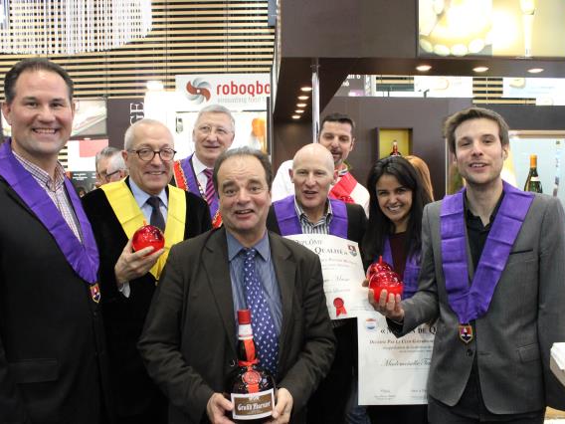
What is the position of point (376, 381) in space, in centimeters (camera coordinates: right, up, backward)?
(39, -70, -226)

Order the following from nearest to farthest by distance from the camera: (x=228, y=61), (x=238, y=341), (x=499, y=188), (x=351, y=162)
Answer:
(x=238, y=341), (x=499, y=188), (x=351, y=162), (x=228, y=61)

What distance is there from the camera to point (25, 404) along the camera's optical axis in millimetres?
1654

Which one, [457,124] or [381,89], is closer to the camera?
[457,124]

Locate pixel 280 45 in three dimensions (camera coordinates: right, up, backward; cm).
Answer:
(-2, 133, -433)

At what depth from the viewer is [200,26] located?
13668 mm

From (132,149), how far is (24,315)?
90 cm

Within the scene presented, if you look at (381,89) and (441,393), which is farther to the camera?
(381,89)

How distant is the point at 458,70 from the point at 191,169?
8.42ft

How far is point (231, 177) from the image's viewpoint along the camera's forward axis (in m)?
1.84

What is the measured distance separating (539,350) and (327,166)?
115 cm

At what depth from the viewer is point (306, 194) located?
2491mm

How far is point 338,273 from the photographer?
7.43ft

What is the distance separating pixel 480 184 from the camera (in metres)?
2.03

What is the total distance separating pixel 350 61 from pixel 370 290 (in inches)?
104

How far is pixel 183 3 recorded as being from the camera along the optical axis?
1362 centimetres

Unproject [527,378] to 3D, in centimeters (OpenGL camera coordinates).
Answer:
(86, -59, -193)

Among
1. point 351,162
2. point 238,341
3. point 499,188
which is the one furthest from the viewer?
point 351,162

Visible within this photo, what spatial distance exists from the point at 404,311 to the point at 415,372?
0.33 metres

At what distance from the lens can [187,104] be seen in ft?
29.9

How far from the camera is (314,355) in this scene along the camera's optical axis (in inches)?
73.3

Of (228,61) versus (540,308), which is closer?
(540,308)

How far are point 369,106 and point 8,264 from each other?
6082mm
